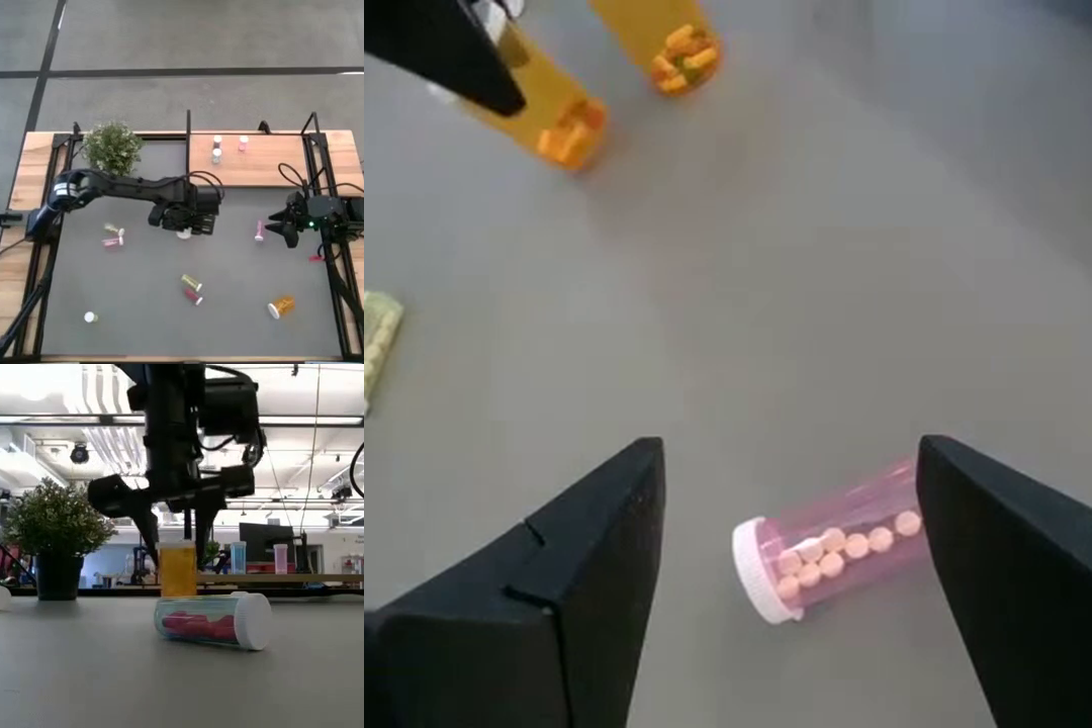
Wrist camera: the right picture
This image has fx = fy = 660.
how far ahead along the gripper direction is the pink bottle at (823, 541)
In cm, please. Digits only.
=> 4.8
